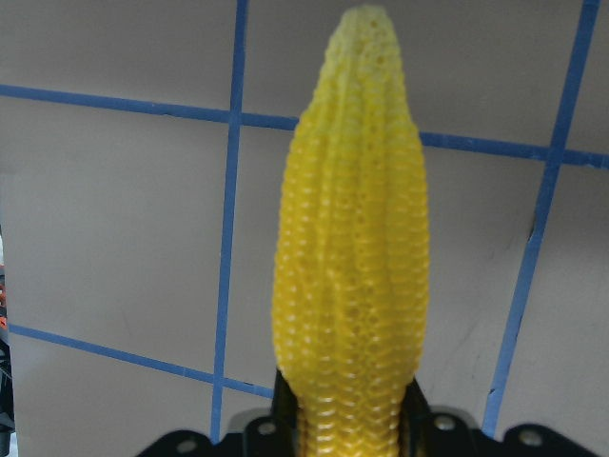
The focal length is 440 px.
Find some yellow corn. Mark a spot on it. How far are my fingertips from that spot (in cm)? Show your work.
Where the fingertips would meet: pixel (341, 388), depth ≈ 16.0 cm
Yellow corn: pixel (349, 292), depth ≈ 11.3 cm
Ahead = object depth − fingertip depth = 11.3 − 16.0 = -4.7 cm
Right of the fingertips ≈ -0.1 cm
Down from the fingertips ≈ -4.2 cm
Straight-line distance = √(ahead² + right² + down²) = √((-4.7)² + (-0.1)² + (-4.2)²) = 6.3 cm
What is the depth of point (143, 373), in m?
0.427
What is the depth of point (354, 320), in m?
0.114
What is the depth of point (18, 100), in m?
0.394
